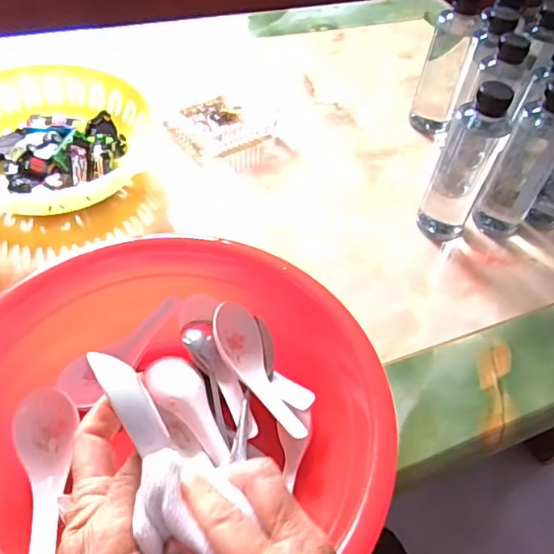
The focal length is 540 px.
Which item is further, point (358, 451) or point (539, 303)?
point (539, 303)

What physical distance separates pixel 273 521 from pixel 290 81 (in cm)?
67.6

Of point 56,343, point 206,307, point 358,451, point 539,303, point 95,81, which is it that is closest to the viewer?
point 358,451

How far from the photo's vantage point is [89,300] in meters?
0.44

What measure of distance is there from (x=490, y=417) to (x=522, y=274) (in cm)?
18.9

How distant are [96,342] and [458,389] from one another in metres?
0.32

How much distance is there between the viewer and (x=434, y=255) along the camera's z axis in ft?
1.94

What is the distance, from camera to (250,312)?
46.6 cm

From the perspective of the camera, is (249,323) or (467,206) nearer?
(249,323)

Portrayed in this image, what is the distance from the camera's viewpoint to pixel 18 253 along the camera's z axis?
550 millimetres

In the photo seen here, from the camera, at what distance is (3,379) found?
402 mm

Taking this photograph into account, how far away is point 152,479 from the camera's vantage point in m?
0.25

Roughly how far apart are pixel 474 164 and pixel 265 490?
379 millimetres

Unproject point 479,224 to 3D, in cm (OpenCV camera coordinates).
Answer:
(23.5, -6.0, 62.8)

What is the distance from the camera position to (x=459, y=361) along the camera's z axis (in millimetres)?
510

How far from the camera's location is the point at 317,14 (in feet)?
3.12

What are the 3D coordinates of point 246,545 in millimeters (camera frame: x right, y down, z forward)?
(-13, 118, 239)

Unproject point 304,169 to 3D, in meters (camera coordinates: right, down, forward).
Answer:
(0.035, -0.134, 0.674)

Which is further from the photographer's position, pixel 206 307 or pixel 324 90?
pixel 324 90

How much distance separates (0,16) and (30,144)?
2.630 feet

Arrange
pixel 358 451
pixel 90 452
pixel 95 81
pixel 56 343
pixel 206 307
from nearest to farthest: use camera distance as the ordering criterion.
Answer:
1. pixel 90 452
2. pixel 358 451
3. pixel 56 343
4. pixel 206 307
5. pixel 95 81

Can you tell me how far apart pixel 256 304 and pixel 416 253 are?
0.21 m

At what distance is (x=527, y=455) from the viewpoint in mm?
926
